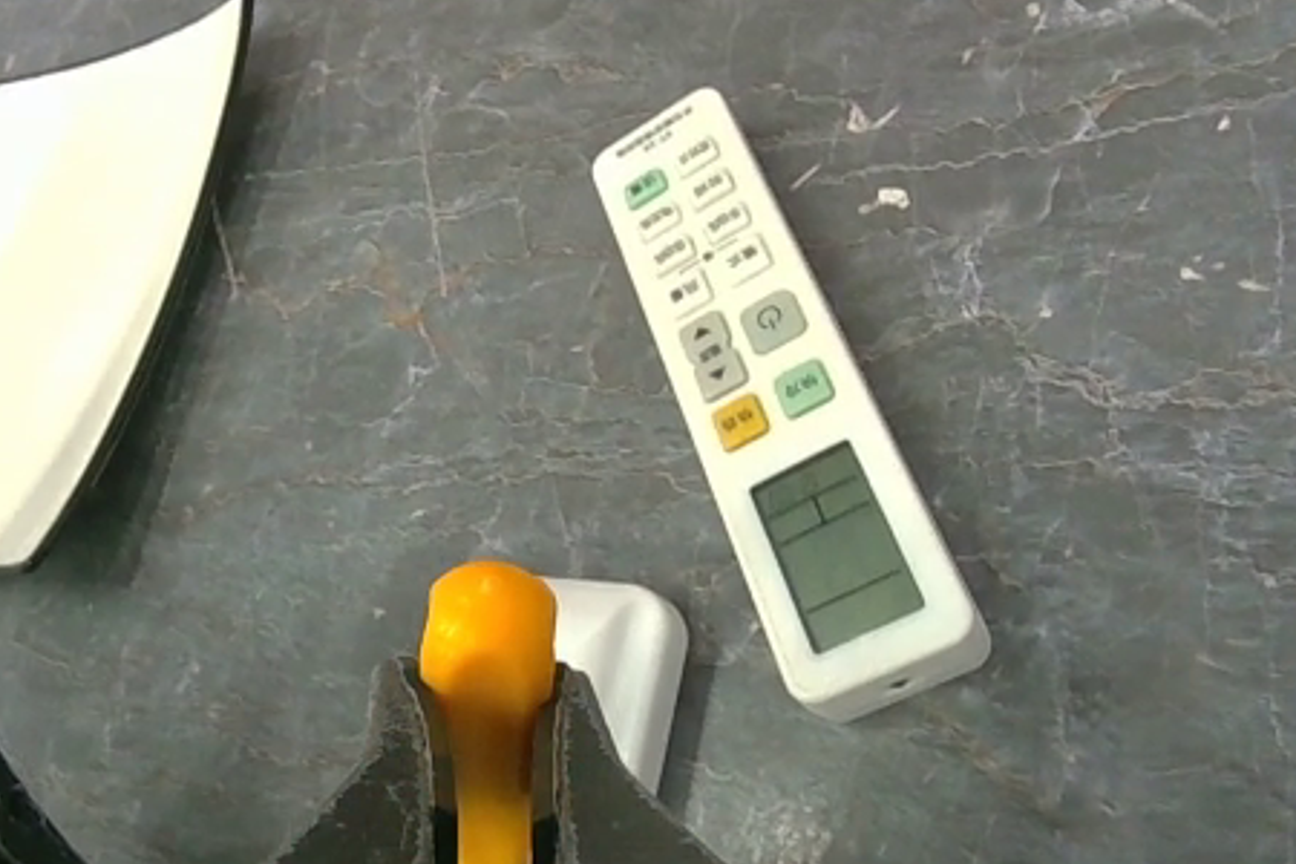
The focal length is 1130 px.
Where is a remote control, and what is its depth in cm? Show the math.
Pixel: (862, 600)
Edges: (697, 446), (856, 370)
Size in the image = sqrt((856 - 697)^2 + (446 - 370)^2) = 176 px
Actual size: about 3.4 cm
Depth = focal length * actual size / size in the image = 1130 * 3.4 / 176 = 21.8 cm
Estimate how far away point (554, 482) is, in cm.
27.2
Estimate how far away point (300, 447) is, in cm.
32.4
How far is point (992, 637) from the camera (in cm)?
20.6
